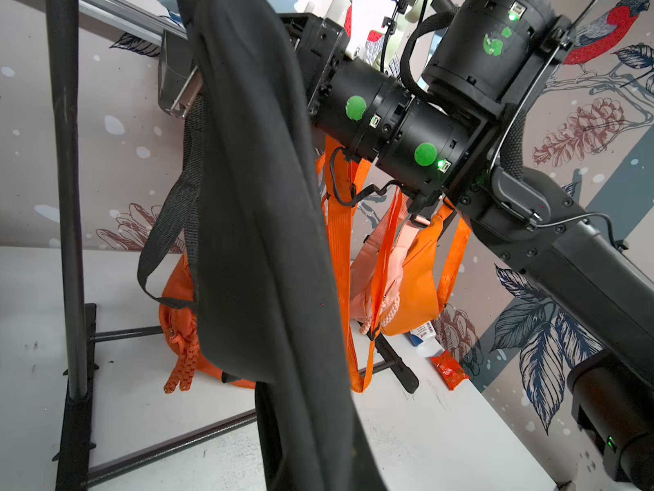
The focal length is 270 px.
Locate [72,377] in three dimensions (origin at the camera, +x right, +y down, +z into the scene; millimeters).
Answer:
(-299, 144, 322)

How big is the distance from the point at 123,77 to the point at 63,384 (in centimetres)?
46.1

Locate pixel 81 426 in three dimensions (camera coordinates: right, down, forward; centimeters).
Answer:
(-29.7, 20.4, 33.4)

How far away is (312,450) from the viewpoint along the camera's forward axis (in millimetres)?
66

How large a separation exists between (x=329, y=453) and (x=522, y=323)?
81.6 cm

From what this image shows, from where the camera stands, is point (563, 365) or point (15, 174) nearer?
point (15, 174)

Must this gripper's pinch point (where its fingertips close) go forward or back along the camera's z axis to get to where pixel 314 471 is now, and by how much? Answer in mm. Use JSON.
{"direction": "back", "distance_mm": 34}

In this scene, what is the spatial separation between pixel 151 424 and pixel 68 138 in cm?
35.7

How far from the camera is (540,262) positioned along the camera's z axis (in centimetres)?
20.0

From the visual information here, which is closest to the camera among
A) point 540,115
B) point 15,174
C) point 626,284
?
point 626,284

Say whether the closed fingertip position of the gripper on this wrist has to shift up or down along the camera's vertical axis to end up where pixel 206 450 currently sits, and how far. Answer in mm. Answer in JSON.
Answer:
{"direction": "down", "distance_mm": 217}

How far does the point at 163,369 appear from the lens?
1.451 ft

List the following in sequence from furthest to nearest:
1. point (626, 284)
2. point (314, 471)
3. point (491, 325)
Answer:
point (491, 325)
point (626, 284)
point (314, 471)

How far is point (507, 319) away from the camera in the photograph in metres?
0.73

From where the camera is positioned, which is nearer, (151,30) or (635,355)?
(635,355)

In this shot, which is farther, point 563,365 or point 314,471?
point 563,365

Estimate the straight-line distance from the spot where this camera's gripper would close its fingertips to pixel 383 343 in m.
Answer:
0.64

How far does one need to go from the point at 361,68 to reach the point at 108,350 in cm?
51.1

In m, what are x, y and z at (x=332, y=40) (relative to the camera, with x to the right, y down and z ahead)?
(0.003, -0.116, 0.164)

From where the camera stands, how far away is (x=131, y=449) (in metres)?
0.35

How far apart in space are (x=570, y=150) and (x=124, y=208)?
100.4cm

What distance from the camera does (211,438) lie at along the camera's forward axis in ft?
1.30

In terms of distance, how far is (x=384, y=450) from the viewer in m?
0.50

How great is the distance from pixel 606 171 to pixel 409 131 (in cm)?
66.3

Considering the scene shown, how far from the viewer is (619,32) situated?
1.881 feet

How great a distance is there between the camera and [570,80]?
0.64 meters

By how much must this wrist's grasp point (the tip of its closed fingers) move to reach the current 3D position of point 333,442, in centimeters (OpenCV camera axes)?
(0.2, -0.3, -2.7)
